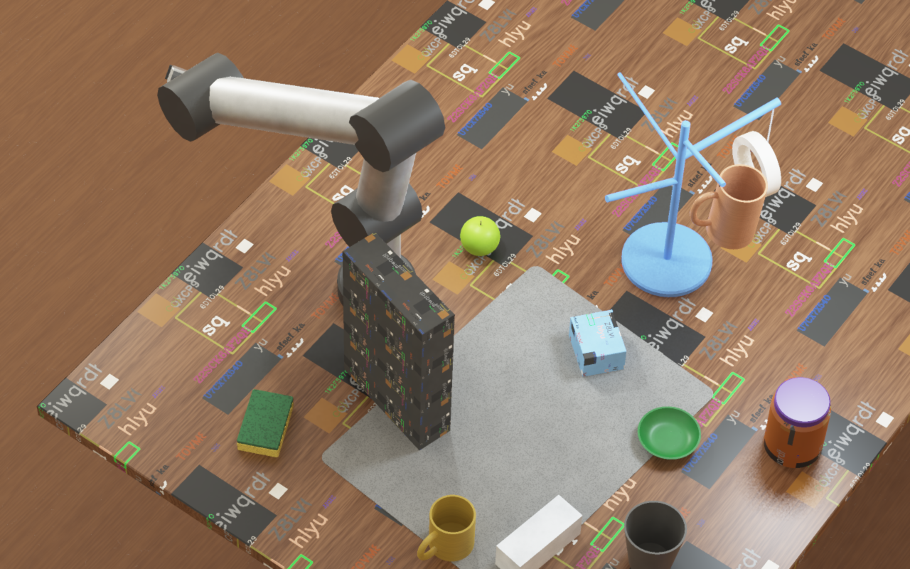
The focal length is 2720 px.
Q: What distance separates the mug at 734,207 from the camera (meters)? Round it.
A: 4.0 m
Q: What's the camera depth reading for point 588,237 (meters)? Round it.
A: 4.4 m
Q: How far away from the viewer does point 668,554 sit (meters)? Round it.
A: 3.9 m
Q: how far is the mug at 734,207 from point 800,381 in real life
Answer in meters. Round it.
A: 0.3 m
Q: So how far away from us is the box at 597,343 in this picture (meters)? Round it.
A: 4.2 m
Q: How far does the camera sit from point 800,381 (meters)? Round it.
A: 4.0 m
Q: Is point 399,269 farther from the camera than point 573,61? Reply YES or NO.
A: NO
